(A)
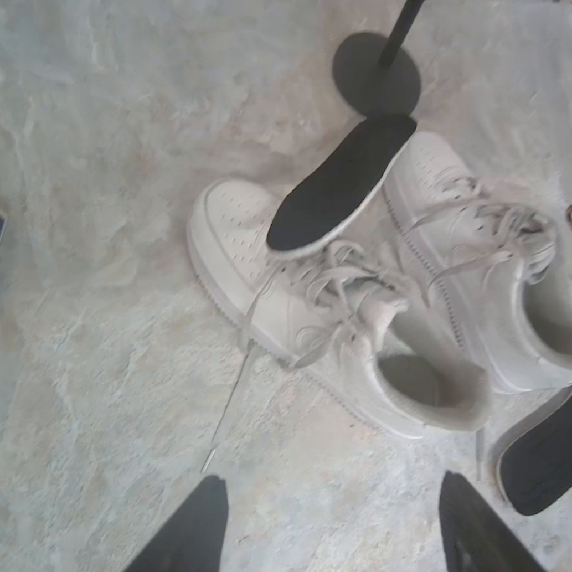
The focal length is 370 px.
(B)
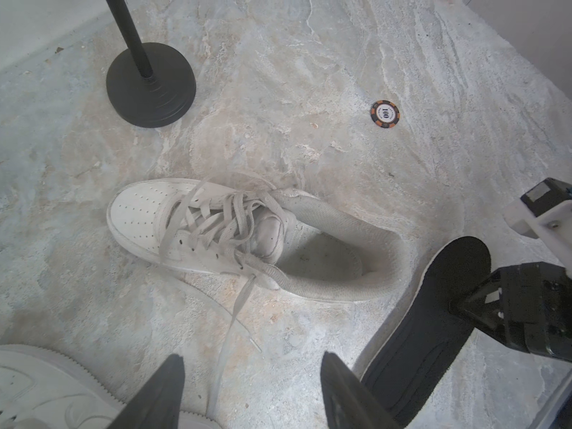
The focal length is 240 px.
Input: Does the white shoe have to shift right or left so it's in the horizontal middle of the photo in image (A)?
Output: Left
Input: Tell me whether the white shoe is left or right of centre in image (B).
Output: Left
